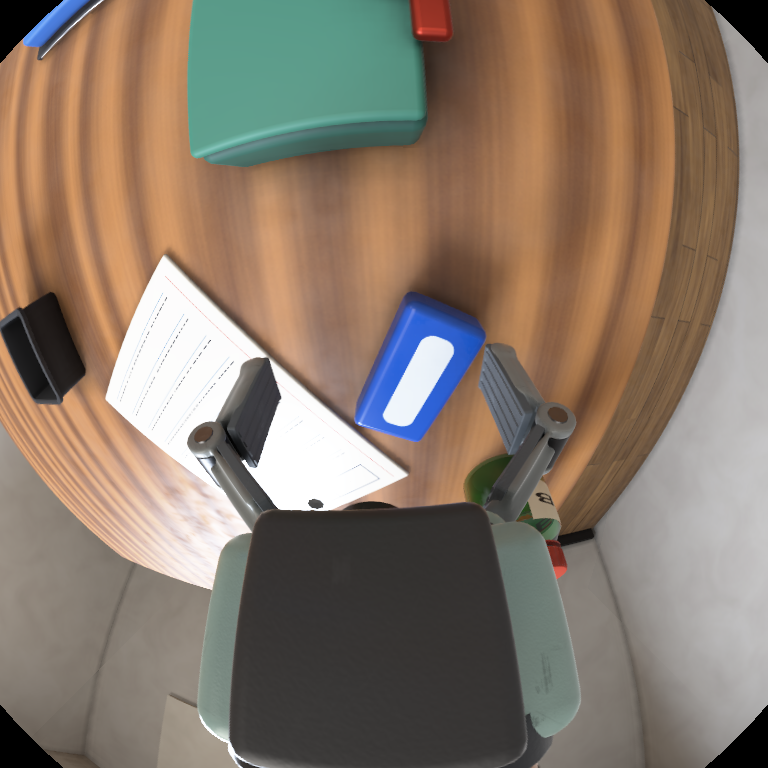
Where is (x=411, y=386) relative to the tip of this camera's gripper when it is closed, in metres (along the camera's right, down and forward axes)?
(0.018, 0.008, 0.026)

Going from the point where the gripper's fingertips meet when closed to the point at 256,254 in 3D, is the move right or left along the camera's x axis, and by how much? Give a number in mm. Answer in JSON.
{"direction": "left", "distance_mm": 66}

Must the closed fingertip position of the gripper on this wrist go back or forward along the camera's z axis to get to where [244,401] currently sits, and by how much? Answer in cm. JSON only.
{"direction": "back", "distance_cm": 3.1}

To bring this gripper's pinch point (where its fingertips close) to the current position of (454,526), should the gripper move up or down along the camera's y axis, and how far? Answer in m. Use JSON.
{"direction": "down", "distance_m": 0.024}

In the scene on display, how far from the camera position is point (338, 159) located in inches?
4.56

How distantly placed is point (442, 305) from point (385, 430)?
81mm

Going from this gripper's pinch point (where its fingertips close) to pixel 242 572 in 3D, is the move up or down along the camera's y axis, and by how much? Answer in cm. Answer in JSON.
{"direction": "down", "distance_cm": 4.3}

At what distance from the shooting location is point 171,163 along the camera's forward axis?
0.351ft

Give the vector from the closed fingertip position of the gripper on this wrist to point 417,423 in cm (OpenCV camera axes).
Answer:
(2.3, 3.0, 4.1)

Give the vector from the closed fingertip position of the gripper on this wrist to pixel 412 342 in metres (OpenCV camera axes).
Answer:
(0.017, -0.014, 0.011)

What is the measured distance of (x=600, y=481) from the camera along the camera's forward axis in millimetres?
1494

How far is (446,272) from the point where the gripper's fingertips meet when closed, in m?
0.07

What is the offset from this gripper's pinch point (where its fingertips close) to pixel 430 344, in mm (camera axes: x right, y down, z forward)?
(26, -13, 11)

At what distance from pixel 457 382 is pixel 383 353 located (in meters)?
0.04

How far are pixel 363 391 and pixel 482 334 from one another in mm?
76

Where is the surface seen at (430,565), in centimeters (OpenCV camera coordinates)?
(0.5, 2.0, 2.9)

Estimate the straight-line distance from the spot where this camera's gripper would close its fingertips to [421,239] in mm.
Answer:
70

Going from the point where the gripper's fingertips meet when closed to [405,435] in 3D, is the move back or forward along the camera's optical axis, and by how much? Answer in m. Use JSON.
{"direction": "forward", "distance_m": 0.047}

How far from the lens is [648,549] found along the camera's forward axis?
1202 mm

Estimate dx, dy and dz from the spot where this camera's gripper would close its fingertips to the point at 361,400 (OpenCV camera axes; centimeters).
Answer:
(-1.0, 1.6, 3.9)
